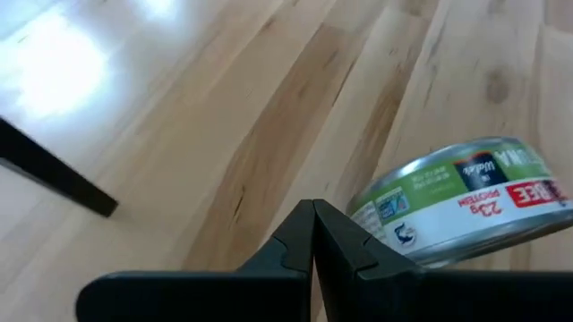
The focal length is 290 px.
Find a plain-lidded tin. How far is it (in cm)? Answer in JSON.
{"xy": [472, 200], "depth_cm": 9.3}
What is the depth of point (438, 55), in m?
0.242
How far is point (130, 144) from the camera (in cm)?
19.4
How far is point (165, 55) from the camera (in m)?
0.233
